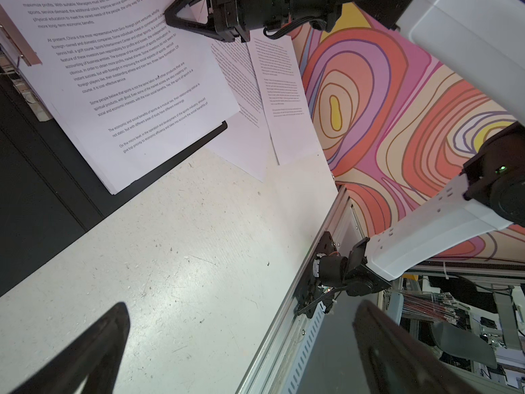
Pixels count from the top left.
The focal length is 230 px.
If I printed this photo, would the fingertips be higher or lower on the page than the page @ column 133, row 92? In the photo, the fingertips appear lower than the page @ column 133, row 92.
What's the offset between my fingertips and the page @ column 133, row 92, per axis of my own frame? Roughly 0.132 m to the left, 0.059 m up and 0.248 m forward.
